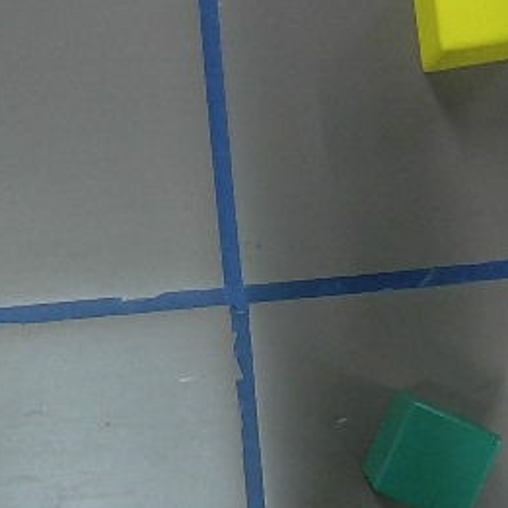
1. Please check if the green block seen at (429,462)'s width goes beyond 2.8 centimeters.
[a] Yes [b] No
a
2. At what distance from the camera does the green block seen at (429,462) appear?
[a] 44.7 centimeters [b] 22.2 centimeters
a
